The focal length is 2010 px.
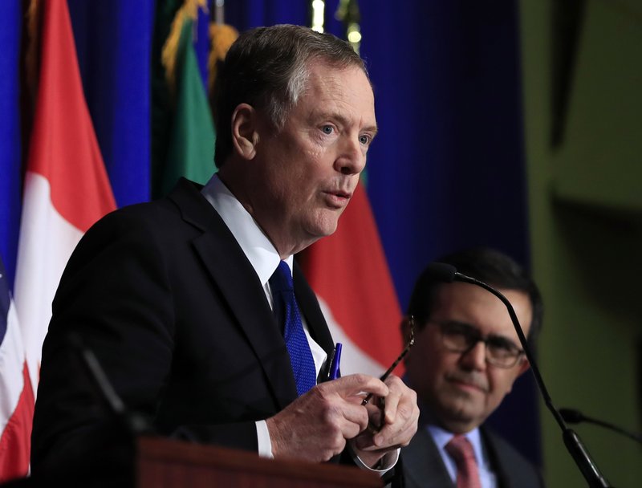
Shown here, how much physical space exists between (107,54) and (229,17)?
165 cm

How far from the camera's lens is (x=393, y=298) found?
312 inches

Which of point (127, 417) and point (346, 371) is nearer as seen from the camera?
point (127, 417)

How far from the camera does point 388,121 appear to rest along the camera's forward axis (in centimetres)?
893

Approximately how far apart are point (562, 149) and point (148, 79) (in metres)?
4.36

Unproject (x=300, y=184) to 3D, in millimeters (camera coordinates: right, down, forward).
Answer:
(-40, -117, 3943)

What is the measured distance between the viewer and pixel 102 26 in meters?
5.92

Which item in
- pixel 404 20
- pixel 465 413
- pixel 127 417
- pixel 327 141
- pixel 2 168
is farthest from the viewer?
pixel 404 20

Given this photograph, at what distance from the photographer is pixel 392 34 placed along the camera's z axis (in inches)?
357

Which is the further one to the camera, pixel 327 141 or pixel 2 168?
pixel 2 168

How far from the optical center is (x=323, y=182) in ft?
13.0

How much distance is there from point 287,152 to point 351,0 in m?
4.04

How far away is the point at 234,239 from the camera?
3771 mm

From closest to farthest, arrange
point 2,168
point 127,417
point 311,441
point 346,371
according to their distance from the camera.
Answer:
point 127,417 → point 311,441 → point 2,168 → point 346,371

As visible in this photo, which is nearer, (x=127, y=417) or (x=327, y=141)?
(x=127, y=417)

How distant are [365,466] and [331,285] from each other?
3.86 metres

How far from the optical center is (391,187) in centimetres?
890

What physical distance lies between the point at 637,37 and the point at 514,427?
89.2 inches

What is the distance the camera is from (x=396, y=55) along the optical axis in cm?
911

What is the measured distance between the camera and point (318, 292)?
730cm

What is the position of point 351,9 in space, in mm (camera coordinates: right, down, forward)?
(121, -920, 7867)

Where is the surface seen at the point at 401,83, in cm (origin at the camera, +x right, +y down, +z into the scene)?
(37, -73, 910)

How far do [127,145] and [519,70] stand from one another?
163 inches
